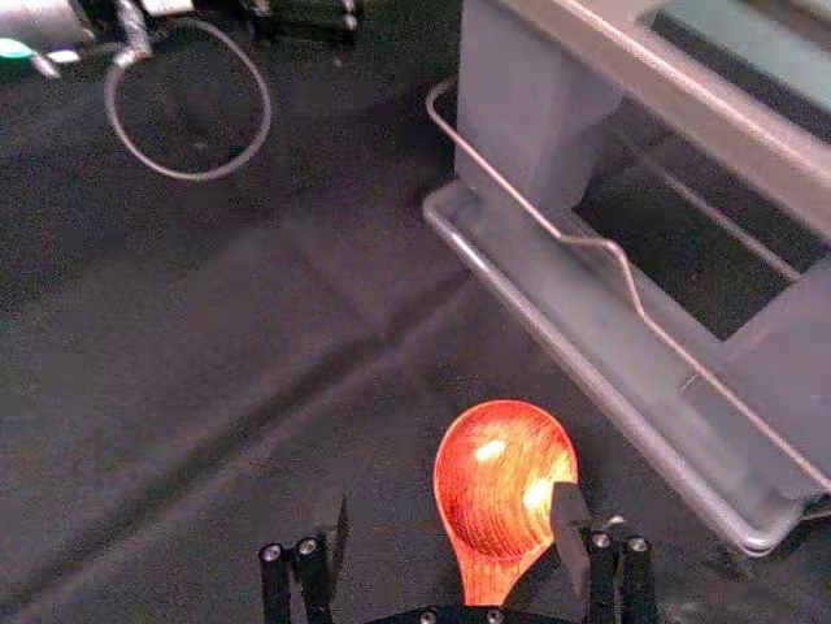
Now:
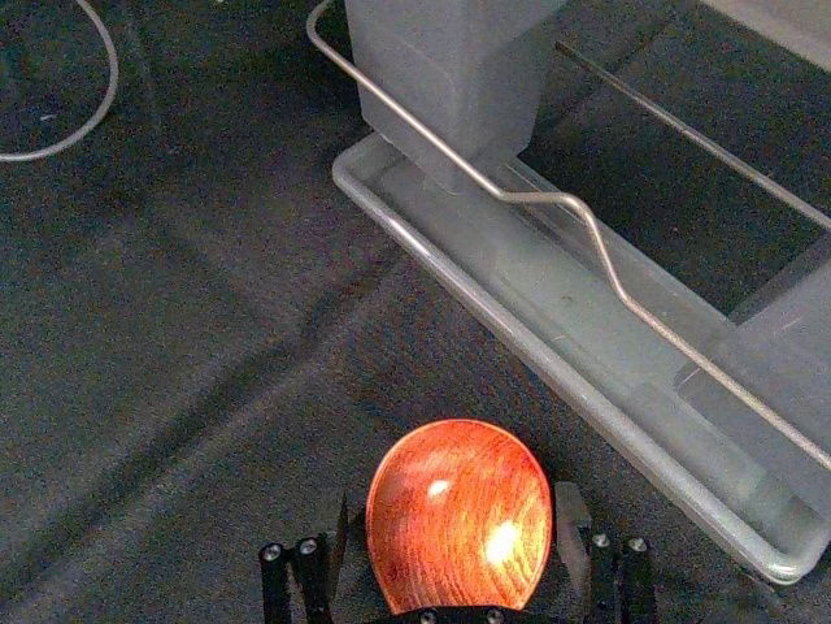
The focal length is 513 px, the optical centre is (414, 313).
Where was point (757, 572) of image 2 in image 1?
[736, 546]
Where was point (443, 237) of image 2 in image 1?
[505, 264]
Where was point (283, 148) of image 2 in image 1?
[381, 185]
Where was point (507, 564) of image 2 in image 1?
[537, 513]
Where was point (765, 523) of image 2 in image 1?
[745, 506]
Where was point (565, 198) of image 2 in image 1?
[606, 243]
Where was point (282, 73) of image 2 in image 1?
[382, 125]
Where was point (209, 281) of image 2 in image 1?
[319, 281]
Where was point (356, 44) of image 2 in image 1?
[460, 117]
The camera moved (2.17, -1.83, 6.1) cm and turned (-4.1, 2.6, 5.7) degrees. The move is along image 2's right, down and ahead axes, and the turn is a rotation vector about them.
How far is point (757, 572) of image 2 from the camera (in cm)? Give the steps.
In image 1: (736, 546)
Lens distortion: small
Corrected for the turn = (736, 546) rotated by (4.1, -2.6, -5.7) degrees = (715, 468)
Shift in y = 468 − 572 = -104 px
Pixels from centre = 468 − 313 = 155 px
Depth = (focal length × move down − pixels from centre × move ahead) / shift = (513 × (-1.83) − 155 × 6.1) / (-104) = (-938.79 − 945.5) / (-104) = -1884.29 / (-104) = 18.1 cm
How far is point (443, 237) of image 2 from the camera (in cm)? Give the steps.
In image 1: (505, 264)
Lens distortion: small
Corrected for the turn = (505, 264) rotated by (4.1, -2.6, -5.7) degrees = (475, 219)
Shift in x = 475 − 443 = 32 px
Pixels from centre = 475 − 414 = 61 px
Depth = (focal length × move right − pixels from centre × move ahead) / shift = (513 × 2.17 − 61 × 6.1) / 32 = (1113.21 − 372.1) / 32 = 741.11 / 32 = 23.2 cm
